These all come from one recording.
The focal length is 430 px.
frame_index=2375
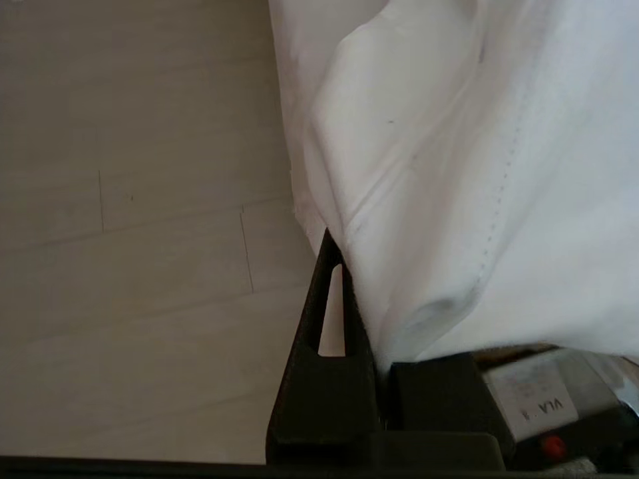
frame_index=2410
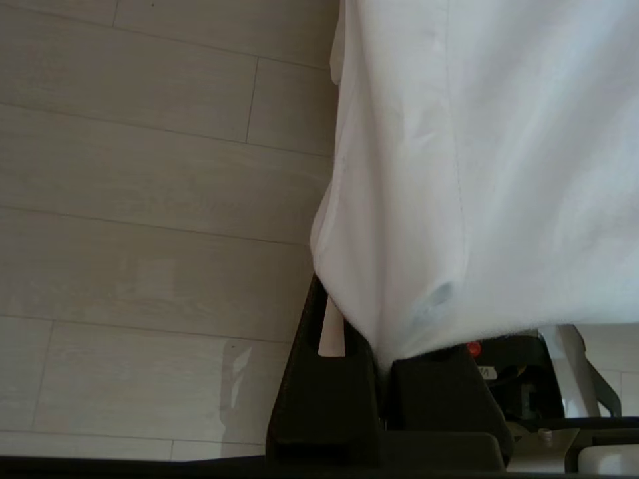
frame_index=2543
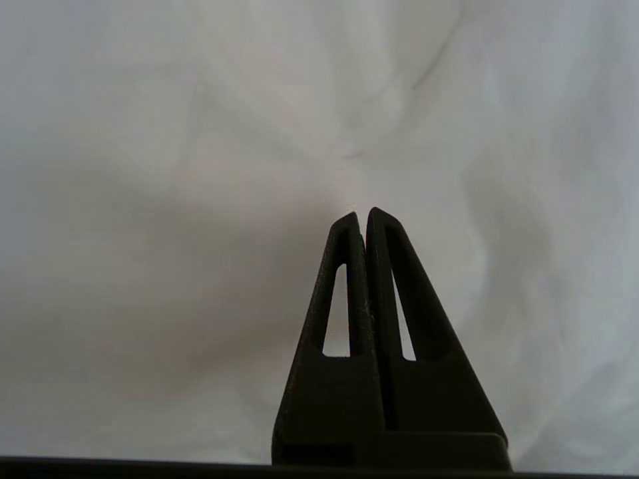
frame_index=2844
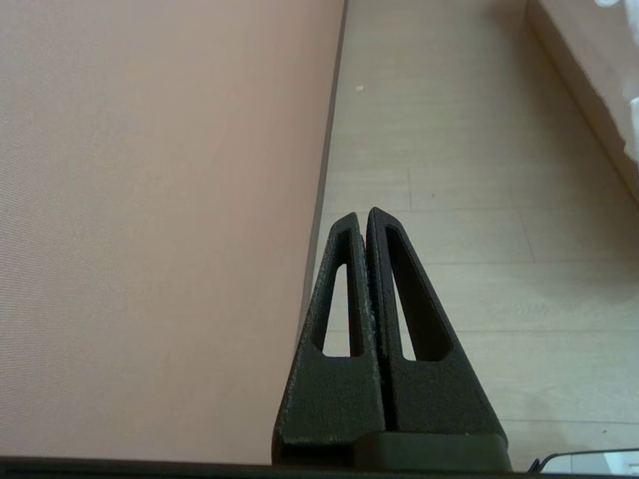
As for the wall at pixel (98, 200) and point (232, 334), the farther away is point (232, 334).
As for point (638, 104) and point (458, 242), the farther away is point (458, 242).
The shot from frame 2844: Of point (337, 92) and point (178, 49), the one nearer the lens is point (178, 49).
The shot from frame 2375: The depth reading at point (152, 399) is 84.5 centimeters.
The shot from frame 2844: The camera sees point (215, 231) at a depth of 54.6 centimeters.
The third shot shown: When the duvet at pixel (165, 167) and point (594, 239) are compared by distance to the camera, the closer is the duvet at pixel (165, 167).
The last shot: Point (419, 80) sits 172.8 centimeters from the camera.
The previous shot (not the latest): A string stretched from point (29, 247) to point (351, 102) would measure 10.2 centimeters.
